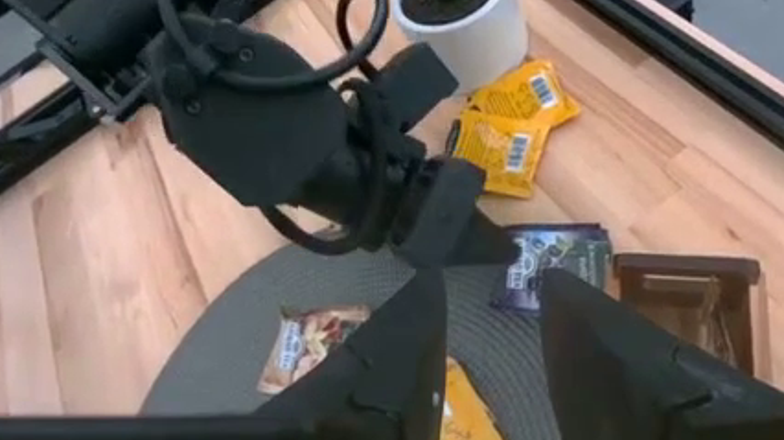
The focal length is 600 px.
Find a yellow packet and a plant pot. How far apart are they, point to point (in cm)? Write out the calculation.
Yellow packet: pixel (495, 142), depth ≈ 44.1 cm
Plant pot: pixel (479, 41), depth ≈ 44.3 cm
Gap across the image ≈ 7.6 cm
Depth gap = 44.3 − 44.1 = 0.2 cm
Straight-line distance = √(gap across the image² + depth gap²) = √(7.6² + 0.2²) = 7.6 cm
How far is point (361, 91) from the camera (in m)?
0.315
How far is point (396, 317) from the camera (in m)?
0.082
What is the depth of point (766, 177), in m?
0.374
